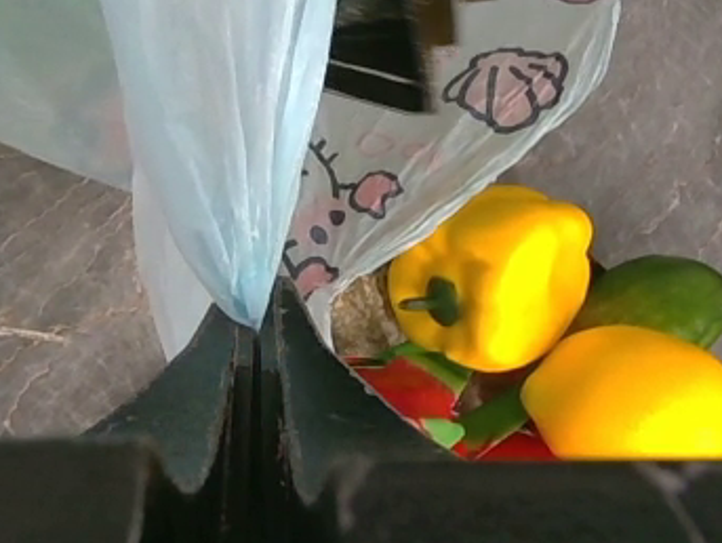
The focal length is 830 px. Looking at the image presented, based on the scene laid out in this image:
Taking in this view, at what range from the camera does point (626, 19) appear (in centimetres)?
47.2

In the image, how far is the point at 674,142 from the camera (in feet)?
1.635

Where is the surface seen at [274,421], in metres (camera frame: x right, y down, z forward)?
(-0.009, 0.016, 0.090)

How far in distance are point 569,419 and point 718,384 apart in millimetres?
59

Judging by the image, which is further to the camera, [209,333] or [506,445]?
[506,445]

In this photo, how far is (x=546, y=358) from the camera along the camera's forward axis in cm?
35.6

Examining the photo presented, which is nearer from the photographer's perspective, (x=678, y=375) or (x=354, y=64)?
(x=354, y=64)

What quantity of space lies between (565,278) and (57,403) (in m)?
0.214

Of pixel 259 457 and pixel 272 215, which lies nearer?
pixel 259 457

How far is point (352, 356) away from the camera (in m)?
0.380

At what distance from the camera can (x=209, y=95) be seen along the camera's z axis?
123 millimetres

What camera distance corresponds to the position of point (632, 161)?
0.481 meters

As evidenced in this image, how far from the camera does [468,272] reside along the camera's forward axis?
1.102 ft

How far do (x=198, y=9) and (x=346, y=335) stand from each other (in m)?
0.264

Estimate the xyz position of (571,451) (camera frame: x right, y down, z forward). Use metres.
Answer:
(0.082, 0.071, 0.346)

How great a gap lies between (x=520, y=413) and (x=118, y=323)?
17.5cm

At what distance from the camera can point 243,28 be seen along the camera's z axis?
4.95 inches

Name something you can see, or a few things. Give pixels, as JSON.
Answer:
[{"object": "bunched film", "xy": [217, 3]}]
